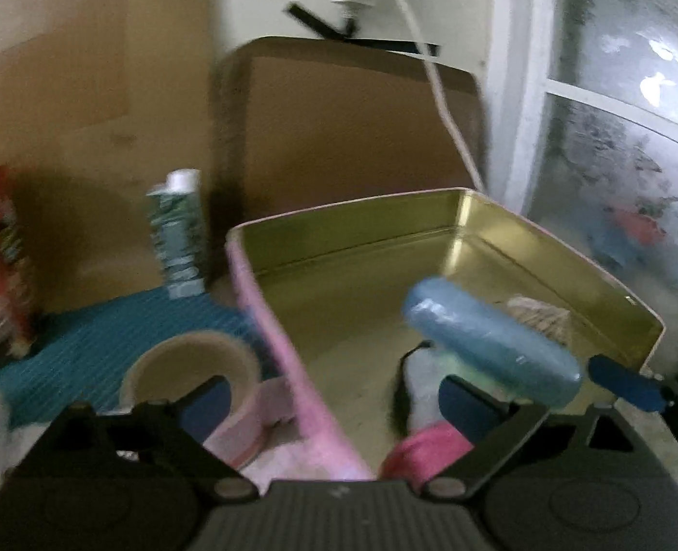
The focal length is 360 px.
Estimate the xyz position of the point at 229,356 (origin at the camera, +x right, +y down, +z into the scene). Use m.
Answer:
(-0.069, 0.050, 0.214)

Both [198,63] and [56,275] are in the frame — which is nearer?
[198,63]

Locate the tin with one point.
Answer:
(253, 273)

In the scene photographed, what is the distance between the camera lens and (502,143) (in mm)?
516

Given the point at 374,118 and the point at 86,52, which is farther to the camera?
the point at 374,118

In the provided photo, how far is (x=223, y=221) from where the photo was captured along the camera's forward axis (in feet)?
1.353

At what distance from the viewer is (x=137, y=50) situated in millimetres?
274

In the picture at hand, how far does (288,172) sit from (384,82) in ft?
0.529

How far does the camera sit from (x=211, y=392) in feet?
0.393

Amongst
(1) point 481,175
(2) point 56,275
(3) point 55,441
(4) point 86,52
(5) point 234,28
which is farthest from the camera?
(1) point 481,175

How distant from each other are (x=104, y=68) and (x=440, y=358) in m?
0.416

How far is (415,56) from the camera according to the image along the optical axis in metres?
0.419

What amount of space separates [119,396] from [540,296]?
42.6 cm

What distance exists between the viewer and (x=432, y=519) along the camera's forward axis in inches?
1.76

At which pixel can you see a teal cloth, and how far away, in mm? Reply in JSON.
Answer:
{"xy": [104, 331], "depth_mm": 308}

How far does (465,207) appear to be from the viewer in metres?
0.446

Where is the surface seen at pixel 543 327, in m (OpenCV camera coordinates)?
(0.181, 0.044, 0.280)

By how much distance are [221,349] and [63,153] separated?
300 mm

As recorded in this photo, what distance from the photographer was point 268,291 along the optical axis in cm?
35.7
